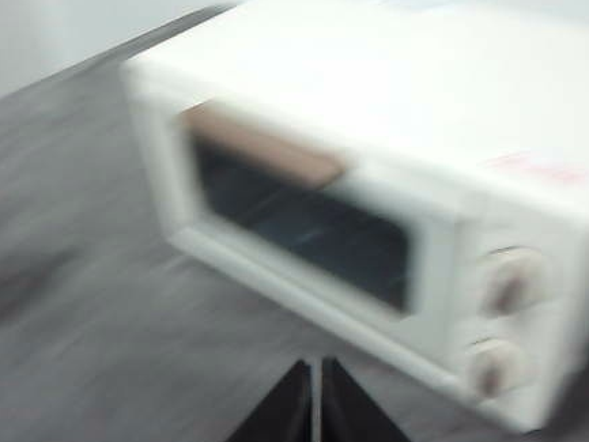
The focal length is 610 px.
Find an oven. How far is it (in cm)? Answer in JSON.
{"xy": [411, 180], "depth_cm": 35.3}
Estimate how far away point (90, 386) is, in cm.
48.9
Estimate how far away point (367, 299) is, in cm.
45.2
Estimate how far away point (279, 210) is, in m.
0.47
